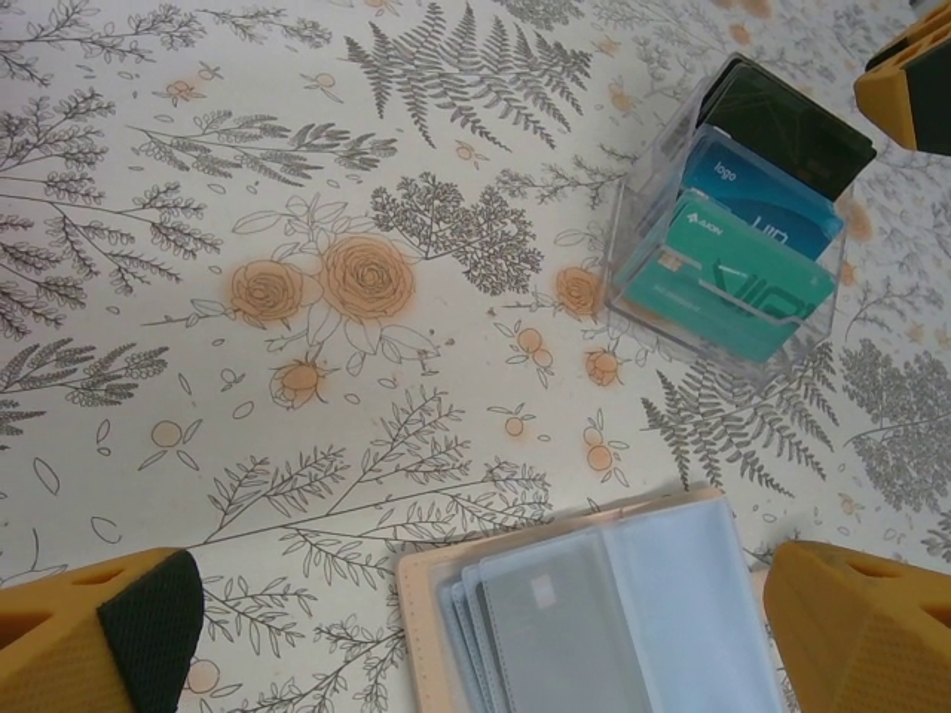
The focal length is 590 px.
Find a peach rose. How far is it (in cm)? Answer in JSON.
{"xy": [367, 281], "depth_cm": 24.8}
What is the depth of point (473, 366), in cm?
25.3
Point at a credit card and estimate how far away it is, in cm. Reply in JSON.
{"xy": [780, 207], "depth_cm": 28.4}
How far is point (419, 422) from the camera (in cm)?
23.5
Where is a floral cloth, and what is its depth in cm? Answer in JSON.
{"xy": [308, 349], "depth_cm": 22.8}
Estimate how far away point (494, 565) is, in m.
0.213
